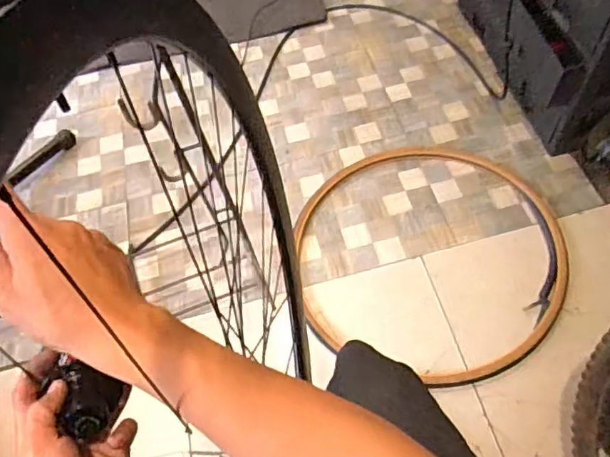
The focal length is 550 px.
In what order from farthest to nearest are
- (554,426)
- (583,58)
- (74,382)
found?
(583,58), (554,426), (74,382)

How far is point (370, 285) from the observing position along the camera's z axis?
130.4 cm

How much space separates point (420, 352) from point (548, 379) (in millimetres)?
270

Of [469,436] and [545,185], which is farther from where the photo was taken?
[545,185]

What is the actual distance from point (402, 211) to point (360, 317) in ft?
0.995

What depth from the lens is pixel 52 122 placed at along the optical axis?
1.697m

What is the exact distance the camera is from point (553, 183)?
56.50 inches

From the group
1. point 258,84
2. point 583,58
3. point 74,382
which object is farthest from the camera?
point 258,84

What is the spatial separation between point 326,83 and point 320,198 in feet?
1.446

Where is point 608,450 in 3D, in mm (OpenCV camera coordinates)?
(517, 378, 895)

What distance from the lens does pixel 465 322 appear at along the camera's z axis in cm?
119.8

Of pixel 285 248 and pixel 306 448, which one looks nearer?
pixel 306 448

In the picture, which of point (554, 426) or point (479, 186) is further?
point (479, 186)

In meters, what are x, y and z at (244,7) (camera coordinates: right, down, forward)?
(-0.207, -0.767, 1.910)

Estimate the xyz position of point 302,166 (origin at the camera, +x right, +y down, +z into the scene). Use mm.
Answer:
(-6, -172, 1506)

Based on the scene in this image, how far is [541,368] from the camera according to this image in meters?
1.119

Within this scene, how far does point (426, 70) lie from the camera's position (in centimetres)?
166.8

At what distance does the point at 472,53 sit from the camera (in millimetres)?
1710

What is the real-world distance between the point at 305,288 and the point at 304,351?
25.91 inches

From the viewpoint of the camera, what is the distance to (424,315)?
123.8 cm

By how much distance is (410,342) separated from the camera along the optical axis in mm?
1229

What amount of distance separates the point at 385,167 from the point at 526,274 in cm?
46.5

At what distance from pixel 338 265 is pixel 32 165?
92.4 cm
